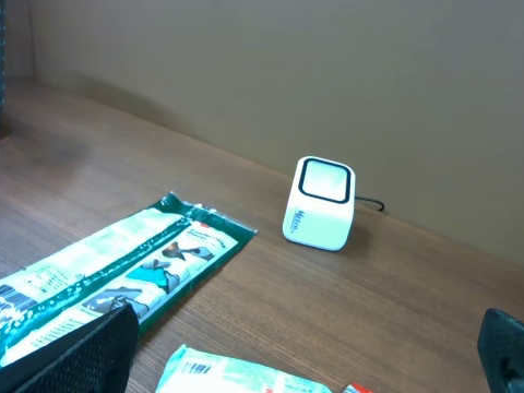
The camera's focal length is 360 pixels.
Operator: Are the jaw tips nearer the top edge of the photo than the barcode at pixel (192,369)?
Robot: yes
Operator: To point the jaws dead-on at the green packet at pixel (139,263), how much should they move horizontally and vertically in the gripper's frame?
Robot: left by 0.170 m; down by 0.136 m
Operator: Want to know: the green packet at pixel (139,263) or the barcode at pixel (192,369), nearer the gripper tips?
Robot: the barcode
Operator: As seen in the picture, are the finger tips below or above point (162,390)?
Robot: above
